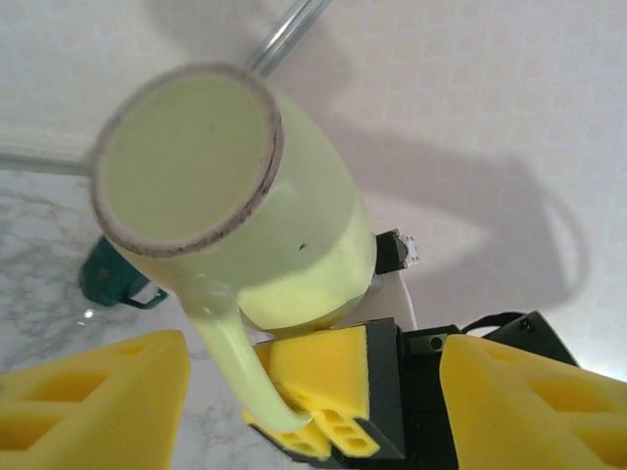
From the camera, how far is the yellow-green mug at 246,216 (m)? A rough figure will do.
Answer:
Looks like 0.09 m.
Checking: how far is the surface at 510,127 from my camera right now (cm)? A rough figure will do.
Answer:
Its depth is about 59 cm.
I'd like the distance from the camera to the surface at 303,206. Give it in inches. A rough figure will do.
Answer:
Its depth is about 4 in.
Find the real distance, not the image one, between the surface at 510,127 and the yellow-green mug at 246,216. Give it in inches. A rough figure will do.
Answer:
It comes to 24 in.
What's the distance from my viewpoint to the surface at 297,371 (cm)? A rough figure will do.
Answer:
I'd say 14 cm.
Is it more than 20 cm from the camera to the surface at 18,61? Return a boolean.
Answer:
true
